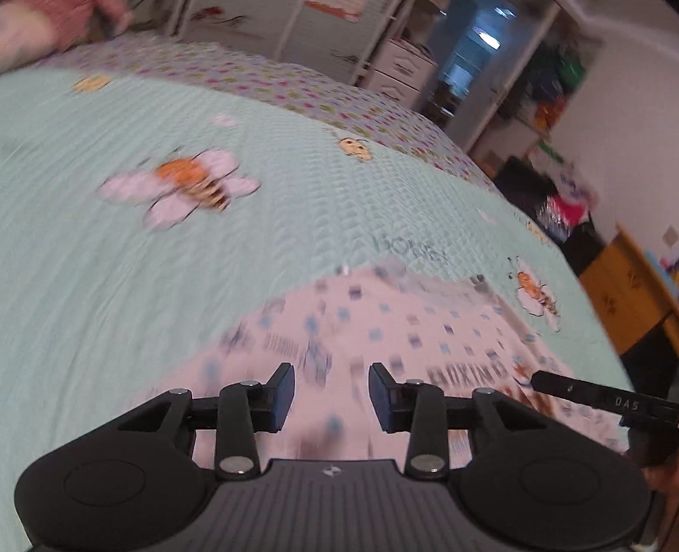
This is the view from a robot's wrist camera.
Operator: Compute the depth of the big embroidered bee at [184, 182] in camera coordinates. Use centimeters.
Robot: 29.5
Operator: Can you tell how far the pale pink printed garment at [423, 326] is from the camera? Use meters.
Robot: 0.281
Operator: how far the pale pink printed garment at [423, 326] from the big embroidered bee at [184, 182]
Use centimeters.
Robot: 27.3
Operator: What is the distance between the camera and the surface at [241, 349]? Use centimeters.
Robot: 19.9
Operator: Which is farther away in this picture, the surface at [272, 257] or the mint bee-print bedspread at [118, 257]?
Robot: surface at [272, 257]
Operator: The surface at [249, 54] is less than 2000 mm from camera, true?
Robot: Yes.
